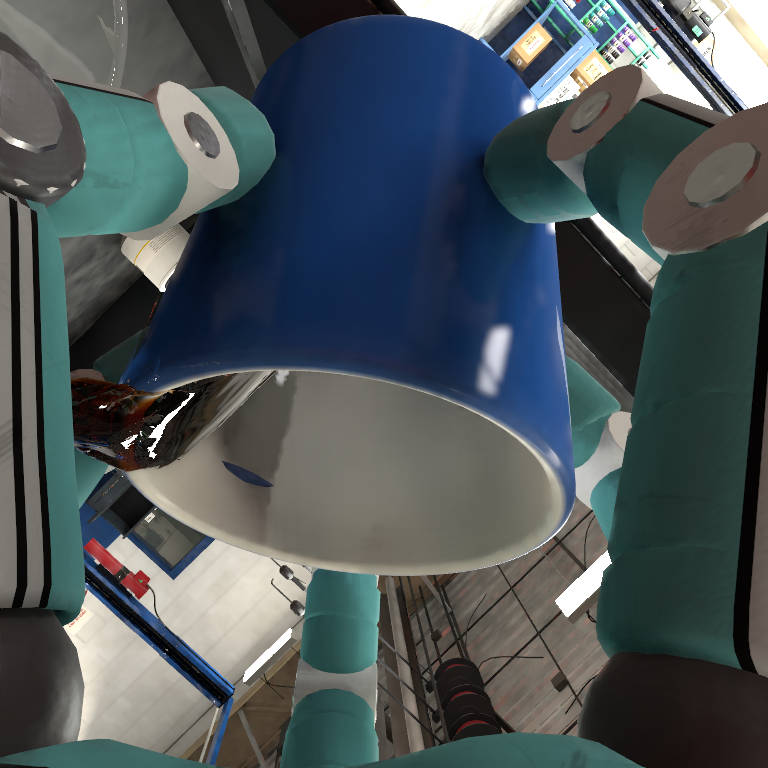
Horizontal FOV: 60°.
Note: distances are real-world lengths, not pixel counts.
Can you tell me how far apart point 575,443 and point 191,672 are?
8.342 meters

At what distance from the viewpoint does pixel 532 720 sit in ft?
18.273

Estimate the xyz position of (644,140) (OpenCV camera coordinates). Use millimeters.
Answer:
(30, -28, 78)

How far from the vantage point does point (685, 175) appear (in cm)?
6.8

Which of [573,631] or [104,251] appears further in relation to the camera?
[573,631]

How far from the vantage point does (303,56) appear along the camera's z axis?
0.137 metres

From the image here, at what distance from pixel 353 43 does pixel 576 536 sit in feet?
25.248

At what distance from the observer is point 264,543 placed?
14.4 cm

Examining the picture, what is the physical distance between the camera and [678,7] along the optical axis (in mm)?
7350

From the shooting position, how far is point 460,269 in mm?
99

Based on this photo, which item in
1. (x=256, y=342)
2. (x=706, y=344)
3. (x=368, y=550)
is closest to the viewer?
(x=706, y=344)

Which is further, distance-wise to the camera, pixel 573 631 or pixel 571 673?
pixel 573 631

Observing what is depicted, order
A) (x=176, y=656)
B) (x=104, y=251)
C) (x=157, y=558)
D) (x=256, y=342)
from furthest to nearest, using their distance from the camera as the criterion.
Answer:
(x=157, y=558)
(x=176, y=656)
(x=104, y=251)
(x=256, y=342)

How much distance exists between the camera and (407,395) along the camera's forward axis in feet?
0.558

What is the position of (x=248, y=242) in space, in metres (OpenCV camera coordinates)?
(-0.021, -0.022, 0.102)

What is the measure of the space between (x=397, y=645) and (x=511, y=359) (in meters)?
6.570

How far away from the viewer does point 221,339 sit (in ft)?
0.294

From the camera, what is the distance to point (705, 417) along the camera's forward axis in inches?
1.99

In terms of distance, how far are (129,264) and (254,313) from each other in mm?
914

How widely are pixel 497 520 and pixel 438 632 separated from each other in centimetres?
768.8

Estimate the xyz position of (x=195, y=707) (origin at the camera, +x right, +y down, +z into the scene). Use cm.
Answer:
(-253.9, 435.8, 897.8)

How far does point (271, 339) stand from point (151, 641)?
8.272m

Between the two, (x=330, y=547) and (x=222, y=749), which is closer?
(x=330, y=547)
